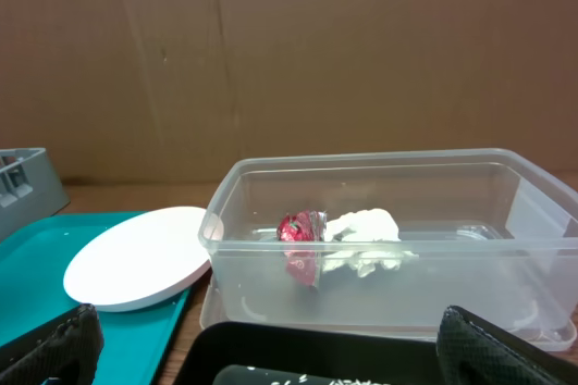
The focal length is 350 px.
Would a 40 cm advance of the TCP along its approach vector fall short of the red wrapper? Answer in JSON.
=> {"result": false}
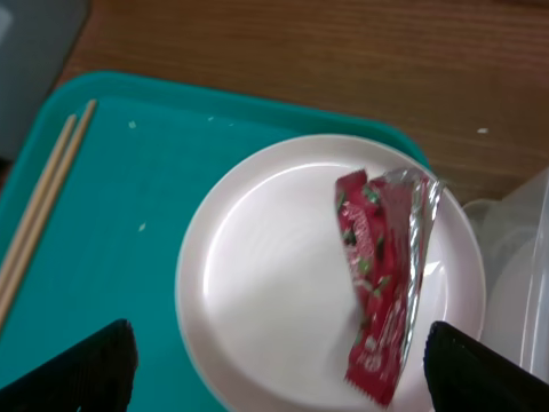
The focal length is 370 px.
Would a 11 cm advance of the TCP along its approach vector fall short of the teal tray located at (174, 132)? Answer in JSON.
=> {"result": true}
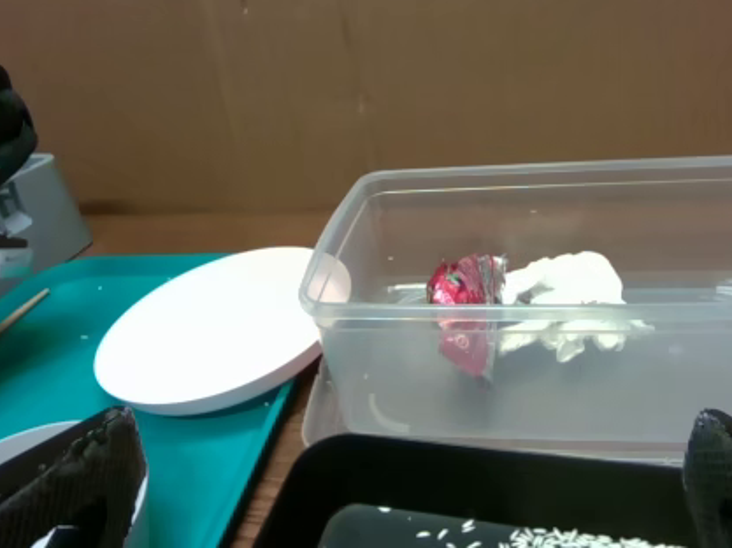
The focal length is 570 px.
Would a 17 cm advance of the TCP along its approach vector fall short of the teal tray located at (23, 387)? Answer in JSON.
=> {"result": true}
